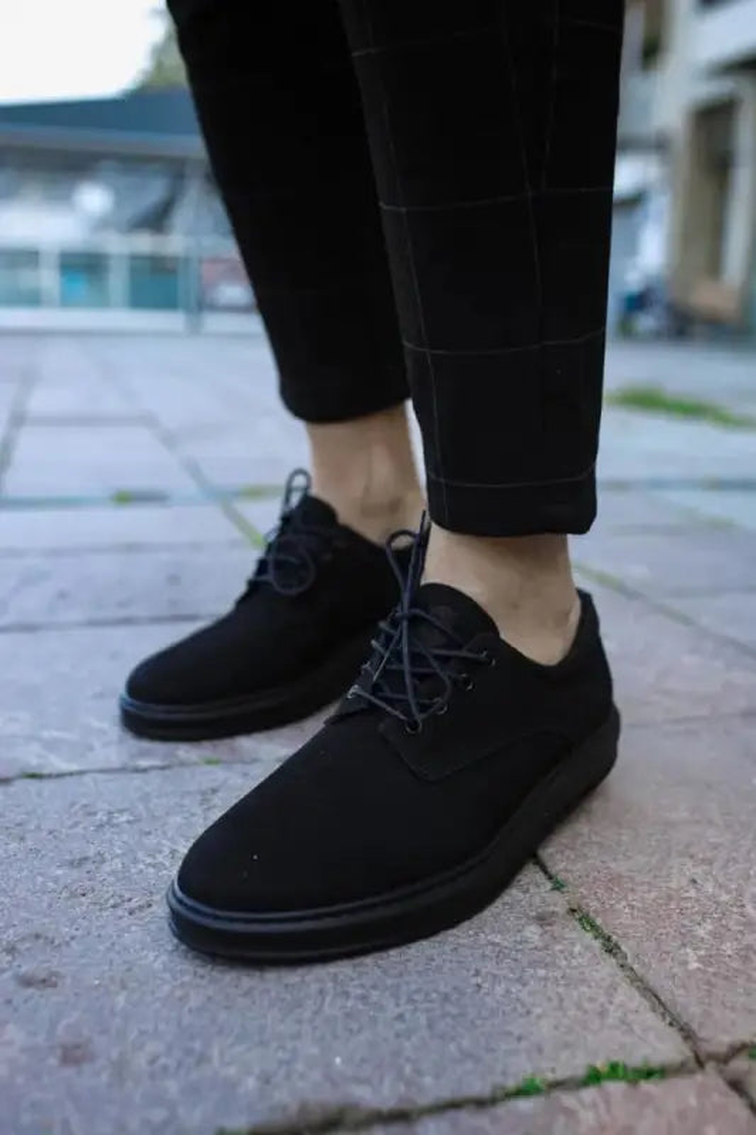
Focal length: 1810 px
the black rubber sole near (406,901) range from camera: 99.7 cm
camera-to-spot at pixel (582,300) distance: 106.0 cm
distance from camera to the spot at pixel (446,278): 104.6 cm
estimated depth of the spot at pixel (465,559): 111.1 cm
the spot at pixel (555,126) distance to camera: 102.3 cm
